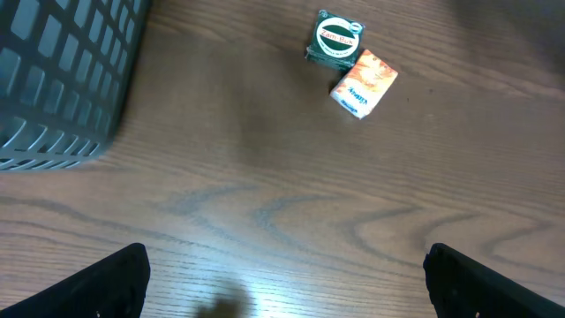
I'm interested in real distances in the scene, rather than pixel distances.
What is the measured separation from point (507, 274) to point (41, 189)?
59.0 centimetres

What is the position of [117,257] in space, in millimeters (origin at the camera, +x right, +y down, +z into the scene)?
(-49, 29, 83)

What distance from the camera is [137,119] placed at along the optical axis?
1.151 ft

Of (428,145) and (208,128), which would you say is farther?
(428,145)

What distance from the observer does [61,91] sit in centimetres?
21.5

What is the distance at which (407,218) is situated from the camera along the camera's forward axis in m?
0.371

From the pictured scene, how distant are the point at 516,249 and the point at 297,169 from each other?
1.031 feet

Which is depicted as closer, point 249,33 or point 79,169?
point 79,169

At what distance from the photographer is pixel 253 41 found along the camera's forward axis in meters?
0.380

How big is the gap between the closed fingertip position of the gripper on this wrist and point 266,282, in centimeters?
27.2

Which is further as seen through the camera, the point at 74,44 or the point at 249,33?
the point at 249,33

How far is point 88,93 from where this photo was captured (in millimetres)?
253

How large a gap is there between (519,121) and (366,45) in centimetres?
24.6

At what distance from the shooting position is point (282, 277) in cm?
34.5

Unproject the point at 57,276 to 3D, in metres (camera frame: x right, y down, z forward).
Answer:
(-0.256, 0.132, 0.319)

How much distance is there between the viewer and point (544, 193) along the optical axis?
39.6 cm

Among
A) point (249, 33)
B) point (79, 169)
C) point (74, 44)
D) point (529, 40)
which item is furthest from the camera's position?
point (529, 40)

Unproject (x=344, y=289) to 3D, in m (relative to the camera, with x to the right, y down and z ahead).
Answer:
(0.074, 0.159, 0.351)

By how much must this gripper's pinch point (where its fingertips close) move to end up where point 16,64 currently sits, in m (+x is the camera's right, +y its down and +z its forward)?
(-0.159, -0.090, 0.074)

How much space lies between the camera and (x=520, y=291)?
2.55 inches

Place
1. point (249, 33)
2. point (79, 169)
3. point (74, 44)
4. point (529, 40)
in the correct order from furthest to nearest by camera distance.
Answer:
point (529, 40), point (249, 33), point (79, 169), point (74, 44)

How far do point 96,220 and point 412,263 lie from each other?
1.276 feet

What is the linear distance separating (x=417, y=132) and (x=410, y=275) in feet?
0.613

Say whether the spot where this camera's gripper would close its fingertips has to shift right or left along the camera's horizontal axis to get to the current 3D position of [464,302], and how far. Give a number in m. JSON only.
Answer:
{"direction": "right", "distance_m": 0.047}

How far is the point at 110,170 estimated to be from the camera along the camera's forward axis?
13.38 inches

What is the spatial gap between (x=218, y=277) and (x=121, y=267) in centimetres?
27.7

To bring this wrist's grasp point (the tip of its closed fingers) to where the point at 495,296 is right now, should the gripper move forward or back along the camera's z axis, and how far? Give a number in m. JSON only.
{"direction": "back", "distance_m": 0.032}
